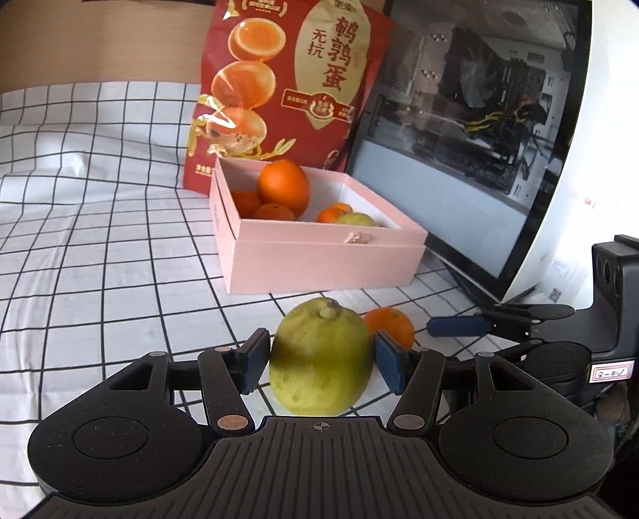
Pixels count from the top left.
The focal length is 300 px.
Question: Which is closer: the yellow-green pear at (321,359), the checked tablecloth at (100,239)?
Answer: the yellow-green pear

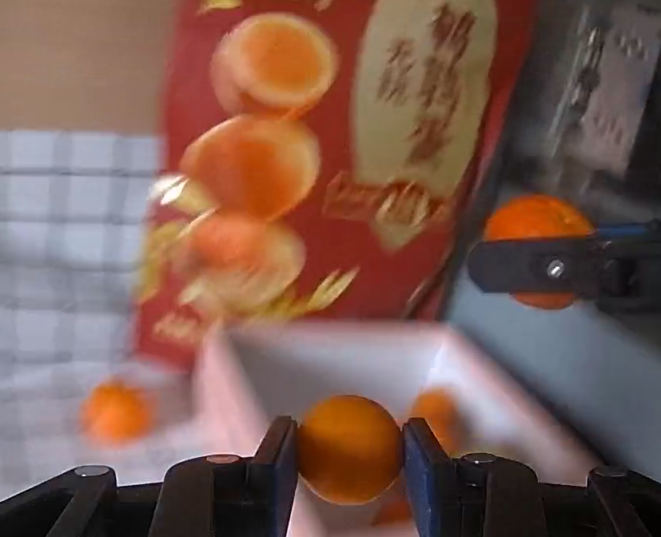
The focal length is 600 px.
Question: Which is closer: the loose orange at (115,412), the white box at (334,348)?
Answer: the loose orange

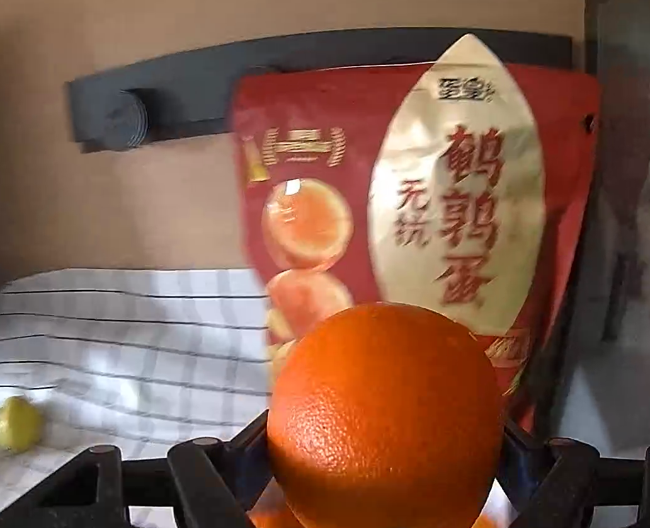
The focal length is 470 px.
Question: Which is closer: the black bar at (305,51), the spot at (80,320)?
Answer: the black bar at (305,51)

